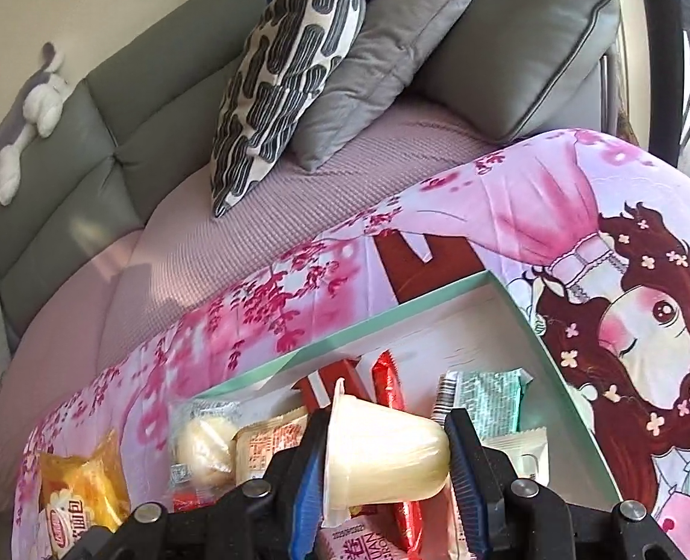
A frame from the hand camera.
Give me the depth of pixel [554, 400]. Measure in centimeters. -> 18.9 cm.
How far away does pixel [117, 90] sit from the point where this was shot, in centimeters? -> 82.7 cm.
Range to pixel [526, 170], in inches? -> 13.7 in.
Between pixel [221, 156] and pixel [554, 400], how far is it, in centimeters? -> 53.0 cm.
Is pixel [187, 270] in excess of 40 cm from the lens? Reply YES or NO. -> YES.
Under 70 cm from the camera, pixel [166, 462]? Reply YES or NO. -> YES.
